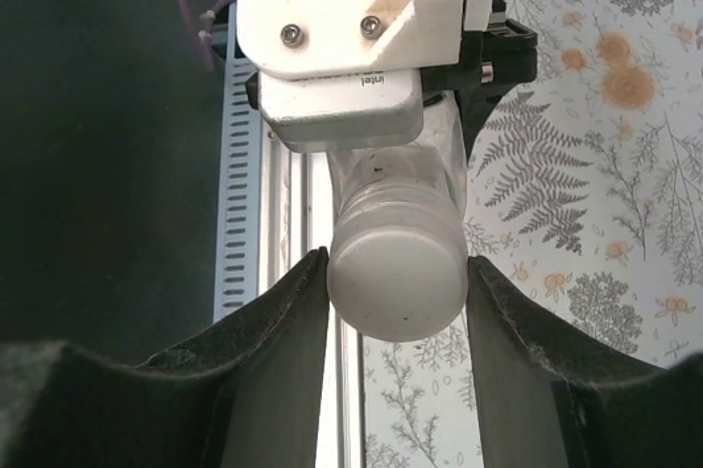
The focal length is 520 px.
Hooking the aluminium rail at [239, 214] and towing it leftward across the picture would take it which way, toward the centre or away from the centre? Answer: away from the centre
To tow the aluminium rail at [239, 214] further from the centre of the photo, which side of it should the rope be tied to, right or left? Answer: left
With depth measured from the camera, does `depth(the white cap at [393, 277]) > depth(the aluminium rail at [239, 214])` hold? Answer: no
